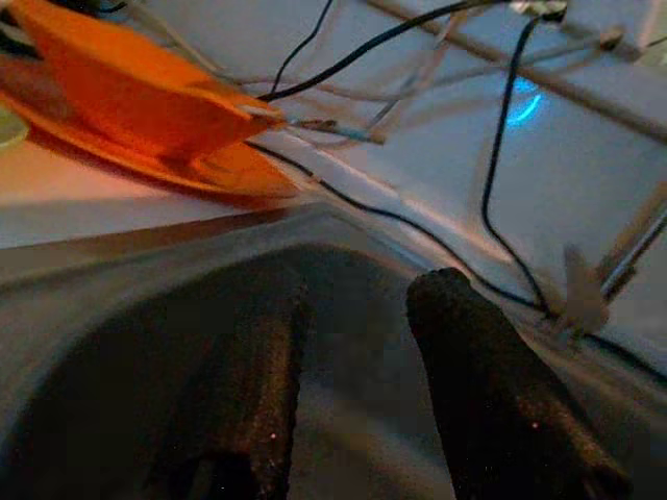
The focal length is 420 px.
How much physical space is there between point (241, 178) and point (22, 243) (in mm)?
197

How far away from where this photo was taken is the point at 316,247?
33.1cm

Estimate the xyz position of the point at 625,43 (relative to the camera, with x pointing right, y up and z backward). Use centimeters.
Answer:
(24.5, 16.7, -34.4)

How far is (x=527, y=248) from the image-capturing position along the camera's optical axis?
0.431 meters

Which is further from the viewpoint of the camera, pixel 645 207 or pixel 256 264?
pixel 645 207

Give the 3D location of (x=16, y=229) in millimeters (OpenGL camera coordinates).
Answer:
(-125, 5, -164)

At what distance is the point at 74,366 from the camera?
0.135 m

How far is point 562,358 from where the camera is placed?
346 millimetres

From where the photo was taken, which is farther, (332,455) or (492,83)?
(492,83)

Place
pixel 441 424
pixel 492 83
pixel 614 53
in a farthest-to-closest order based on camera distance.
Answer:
pixel 492 83 > pixel 614 53 > pixel 441 424

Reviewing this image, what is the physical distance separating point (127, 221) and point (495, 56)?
368 mm

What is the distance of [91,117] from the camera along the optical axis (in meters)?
0.272

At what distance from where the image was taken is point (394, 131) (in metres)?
0.461

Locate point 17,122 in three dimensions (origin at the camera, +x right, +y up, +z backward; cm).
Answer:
(-15.3, 5.9, -20.2)

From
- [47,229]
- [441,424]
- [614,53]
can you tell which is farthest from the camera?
[614,53]

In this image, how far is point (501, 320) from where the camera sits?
8.0cm

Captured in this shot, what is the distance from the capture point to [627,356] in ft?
1.333

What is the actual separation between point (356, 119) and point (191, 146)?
0.228 meters

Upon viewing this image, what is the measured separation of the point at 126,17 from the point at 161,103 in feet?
1.314

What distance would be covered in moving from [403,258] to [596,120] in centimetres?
22.8

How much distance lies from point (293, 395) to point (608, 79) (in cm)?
42.8

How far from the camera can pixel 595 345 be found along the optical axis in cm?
40.5

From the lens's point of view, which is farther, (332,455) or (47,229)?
(332,455)
